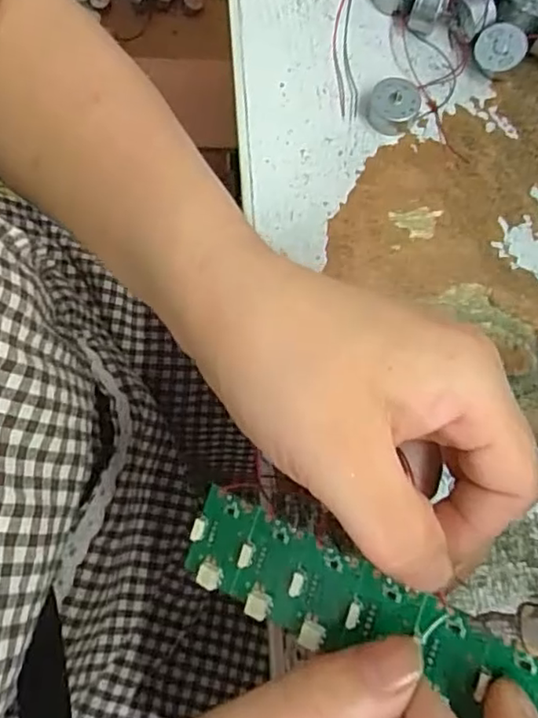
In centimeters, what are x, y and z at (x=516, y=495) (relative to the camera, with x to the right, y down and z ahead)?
(6.9, 3.7, 17.9)

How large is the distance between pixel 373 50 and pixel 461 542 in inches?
9.21

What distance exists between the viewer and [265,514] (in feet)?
0.716

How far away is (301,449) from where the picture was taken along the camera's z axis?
16.8 cm

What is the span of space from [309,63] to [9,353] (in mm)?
196

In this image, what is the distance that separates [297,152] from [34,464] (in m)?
0.176

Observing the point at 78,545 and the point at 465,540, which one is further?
the point at 78,545

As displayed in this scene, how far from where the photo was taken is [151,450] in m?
0.414

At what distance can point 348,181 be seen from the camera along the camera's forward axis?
0.282 meters

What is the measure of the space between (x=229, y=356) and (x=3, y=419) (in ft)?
0.343

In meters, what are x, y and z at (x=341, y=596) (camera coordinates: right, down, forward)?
(0.023, 0.073, 0.206)

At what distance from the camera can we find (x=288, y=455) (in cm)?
17.0

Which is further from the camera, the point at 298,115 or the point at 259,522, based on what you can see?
the point at 298,115

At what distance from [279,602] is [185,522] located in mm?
224

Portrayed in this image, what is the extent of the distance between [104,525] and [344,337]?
24.2cm

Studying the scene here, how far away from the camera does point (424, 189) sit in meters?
0.281

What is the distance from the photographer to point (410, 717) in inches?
6.86

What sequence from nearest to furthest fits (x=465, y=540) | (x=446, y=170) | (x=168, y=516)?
1. (x=465, y=540)
2. (x=446, y=170)
3. (x=168, y=516)

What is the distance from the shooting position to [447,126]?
0.287 metres

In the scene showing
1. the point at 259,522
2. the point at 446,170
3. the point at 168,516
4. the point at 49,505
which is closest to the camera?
the point at 259,522

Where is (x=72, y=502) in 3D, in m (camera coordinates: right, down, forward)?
(-0.080, 0.057, 0.266)

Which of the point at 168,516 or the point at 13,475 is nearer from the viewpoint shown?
the point at 13,475

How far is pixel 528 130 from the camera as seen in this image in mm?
286
